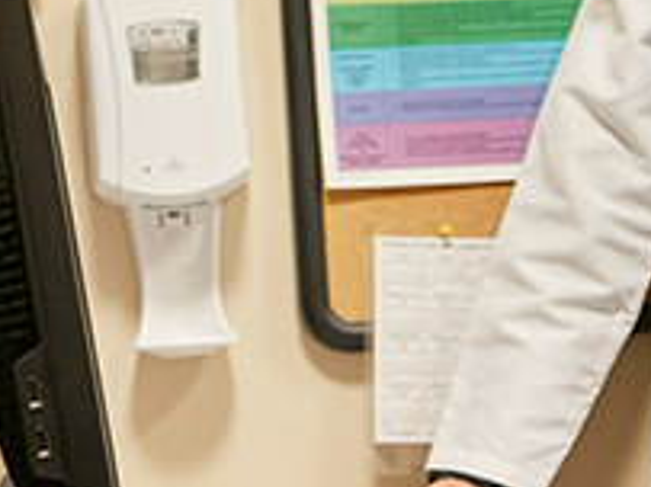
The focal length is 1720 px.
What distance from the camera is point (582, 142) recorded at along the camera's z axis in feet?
6.11

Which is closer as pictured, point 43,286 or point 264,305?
point 43,286

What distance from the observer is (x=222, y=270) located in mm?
1972

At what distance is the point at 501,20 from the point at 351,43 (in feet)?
0.59

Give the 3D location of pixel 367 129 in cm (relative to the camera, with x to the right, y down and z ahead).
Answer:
(5, -13, 198)

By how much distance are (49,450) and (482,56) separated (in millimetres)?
1137

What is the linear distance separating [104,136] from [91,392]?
985 mm

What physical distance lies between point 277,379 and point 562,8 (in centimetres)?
54

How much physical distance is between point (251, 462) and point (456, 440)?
10.3 inches

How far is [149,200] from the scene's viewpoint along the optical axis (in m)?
1.90

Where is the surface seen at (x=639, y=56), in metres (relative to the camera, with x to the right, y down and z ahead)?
(0.34, -0.20, 1.85)

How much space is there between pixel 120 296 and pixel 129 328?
0.12ft

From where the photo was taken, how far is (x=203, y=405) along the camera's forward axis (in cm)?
197

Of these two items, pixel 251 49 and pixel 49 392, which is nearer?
pixel 49 392

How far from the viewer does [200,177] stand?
1.91 meters

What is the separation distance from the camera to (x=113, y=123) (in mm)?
1910

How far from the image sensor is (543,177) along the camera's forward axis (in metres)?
1.89

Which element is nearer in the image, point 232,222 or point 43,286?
point 43,286

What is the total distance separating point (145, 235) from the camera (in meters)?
1.92

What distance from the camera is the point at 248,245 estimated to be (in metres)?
1.98

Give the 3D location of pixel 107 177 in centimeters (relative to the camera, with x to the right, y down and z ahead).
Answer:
(-24, -7, 190)
